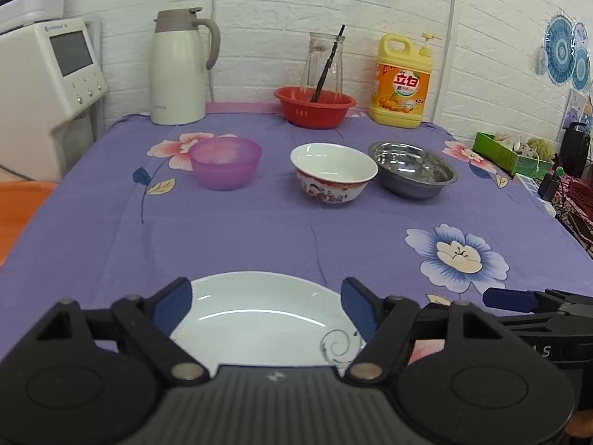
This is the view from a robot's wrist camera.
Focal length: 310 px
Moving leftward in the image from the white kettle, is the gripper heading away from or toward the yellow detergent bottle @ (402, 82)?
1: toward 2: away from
2
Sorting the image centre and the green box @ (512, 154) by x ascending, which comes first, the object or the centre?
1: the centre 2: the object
1
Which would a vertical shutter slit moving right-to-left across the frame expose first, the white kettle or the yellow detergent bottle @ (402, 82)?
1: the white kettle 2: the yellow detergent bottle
2
